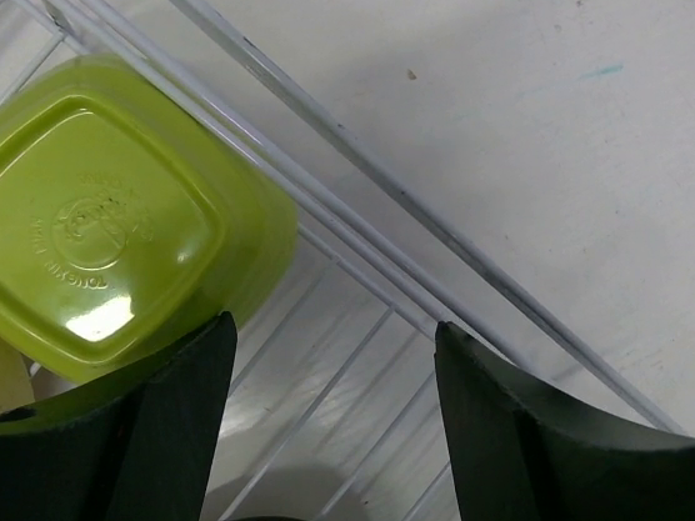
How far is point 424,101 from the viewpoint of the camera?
20.4cm

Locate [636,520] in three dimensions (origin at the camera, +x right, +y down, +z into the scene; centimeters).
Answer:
(3.0, 2.7, 4.9)

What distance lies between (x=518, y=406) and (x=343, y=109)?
0.149 metres

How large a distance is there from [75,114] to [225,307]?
0.061 m

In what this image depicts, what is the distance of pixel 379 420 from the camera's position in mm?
217

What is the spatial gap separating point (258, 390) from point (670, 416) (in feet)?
0.676

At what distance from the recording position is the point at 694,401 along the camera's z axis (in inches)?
9.56

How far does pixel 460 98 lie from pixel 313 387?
0.454 feet

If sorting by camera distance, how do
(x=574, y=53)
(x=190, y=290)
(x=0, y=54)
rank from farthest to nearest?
1. (x=574, y=53)
2. (x=0, y=54)
3. (x=190, y=290)

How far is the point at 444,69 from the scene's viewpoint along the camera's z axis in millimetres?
203

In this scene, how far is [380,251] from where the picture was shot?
0.685 ft

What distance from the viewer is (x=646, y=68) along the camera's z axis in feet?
0.713

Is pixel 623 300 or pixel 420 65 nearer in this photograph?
pixel 420 65

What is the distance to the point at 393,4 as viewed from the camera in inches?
7.76

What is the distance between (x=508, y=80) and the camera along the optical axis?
0.683 feet

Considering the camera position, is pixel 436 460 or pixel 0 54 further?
pixel 436 460

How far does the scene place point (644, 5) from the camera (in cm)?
21.4

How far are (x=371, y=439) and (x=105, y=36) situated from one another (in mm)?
195

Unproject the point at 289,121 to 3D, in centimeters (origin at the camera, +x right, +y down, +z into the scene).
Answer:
(-2.3, -5.5, 19.6)

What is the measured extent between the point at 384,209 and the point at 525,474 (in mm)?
146

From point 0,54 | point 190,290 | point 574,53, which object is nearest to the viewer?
point 190,290

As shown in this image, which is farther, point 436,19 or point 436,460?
point 436,460

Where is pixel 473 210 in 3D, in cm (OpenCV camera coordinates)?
(5.5, -2.2, 21.3)
